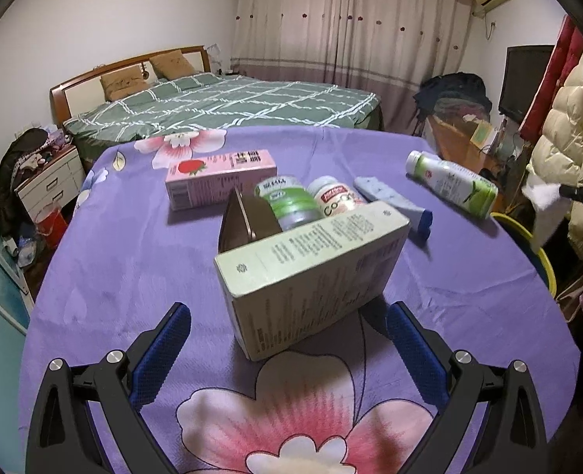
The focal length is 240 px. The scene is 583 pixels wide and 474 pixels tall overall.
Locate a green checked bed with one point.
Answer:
(224,99)

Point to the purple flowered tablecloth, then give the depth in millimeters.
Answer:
(130, 264), 189 millimeters

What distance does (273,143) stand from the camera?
362 mm

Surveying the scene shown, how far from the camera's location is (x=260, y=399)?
12.3 cm

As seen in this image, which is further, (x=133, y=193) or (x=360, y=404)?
(x=133, y=193)

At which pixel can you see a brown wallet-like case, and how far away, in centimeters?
[244, 221], 14.3 centimeters

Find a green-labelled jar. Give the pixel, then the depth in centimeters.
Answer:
(290,203), 18.5 centimeters

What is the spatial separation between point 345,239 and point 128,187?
0.306 metres

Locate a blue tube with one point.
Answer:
(402, 206)

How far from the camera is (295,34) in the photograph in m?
2.226

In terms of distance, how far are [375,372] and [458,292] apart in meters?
0.120

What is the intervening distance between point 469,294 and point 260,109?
124.6 centimetres

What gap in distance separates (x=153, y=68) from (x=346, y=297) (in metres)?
2.686

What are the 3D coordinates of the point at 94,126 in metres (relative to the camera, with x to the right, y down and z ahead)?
(-1.339, -0.762, 1.107)

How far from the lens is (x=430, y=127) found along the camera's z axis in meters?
1.420

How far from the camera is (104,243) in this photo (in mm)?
202

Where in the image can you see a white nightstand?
(48, 177)

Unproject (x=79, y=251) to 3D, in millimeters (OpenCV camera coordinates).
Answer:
(-233, 15, 189)

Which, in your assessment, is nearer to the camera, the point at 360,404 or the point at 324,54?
the point at 360,404

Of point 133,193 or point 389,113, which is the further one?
point 389,113

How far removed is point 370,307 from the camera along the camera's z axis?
0.176m

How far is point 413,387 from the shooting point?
128mm

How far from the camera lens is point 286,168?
0.322 metres
